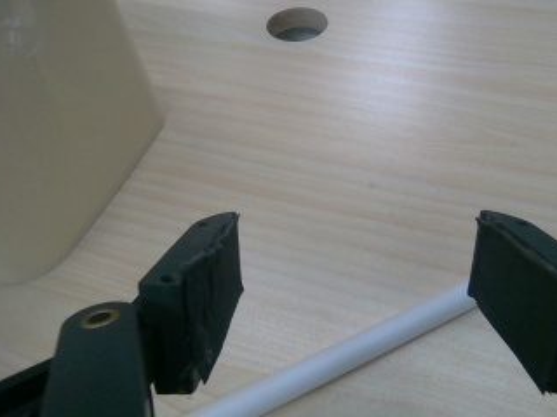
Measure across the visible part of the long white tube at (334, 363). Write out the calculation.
Actual size ~ 1.2 cm
Endpoints: (327, 347), (340, 374)
Size in the image = sqrt((340 - 327)**2 + (374 - 347)**2) = 30 px
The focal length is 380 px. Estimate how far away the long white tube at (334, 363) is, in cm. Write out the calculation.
Distance from the camera = focal length * actual size / size in the image = 380 * 1.2 / 30 = 15.2 cm
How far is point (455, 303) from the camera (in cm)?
17.2
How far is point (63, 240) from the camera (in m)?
0.191
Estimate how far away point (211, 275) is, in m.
0.078
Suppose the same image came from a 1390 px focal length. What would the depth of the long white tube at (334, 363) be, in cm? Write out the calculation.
Distance from the camera = focal length * actual size / size in the image = 1390 * 1.2 / 30 = 55.6 cm
